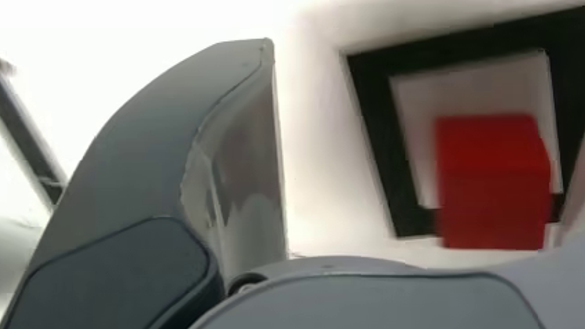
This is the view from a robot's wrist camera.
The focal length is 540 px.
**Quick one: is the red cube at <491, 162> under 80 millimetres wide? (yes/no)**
Yes.

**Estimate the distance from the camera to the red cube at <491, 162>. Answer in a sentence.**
The camera is separated from the red cube at <491, 162> by 207 millimetres.

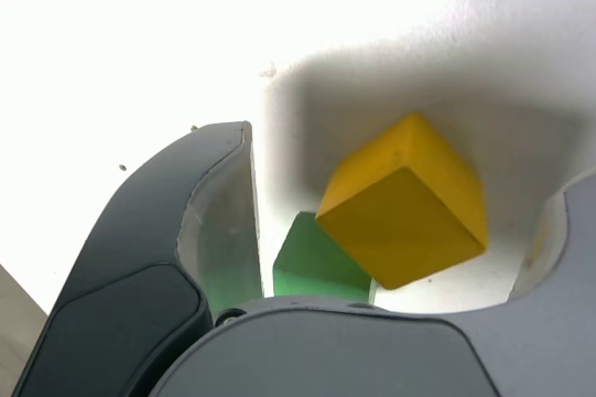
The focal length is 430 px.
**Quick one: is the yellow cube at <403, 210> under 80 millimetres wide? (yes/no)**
Yes.

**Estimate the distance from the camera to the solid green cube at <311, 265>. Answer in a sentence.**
The camera is separated from the solid green cube at <311, 265> by 176 millimetres.

